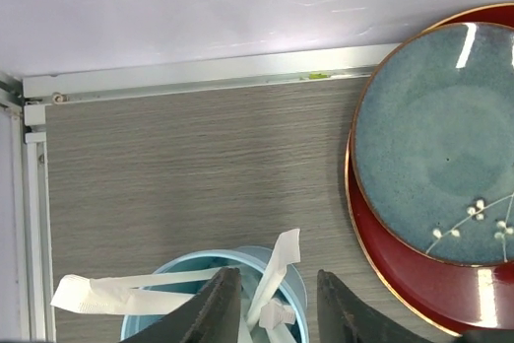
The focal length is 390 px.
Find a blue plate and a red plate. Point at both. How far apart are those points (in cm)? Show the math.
Blue plate: at (475, 148), depth ≈ 34.5 cm
Red plate: at (457, 299), depth ≈ 34.8 cm
Gap across the image ≈ 13.7 cm
Depth gap = 34.8 − 34.5 = 0.3 cm
Distance = √(gap across the image² + depth gap²) = √(13.7² + 0.3²) = 13.7 cm
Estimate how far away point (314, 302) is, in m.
0.362
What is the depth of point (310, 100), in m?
0.368
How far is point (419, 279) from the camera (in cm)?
34.9
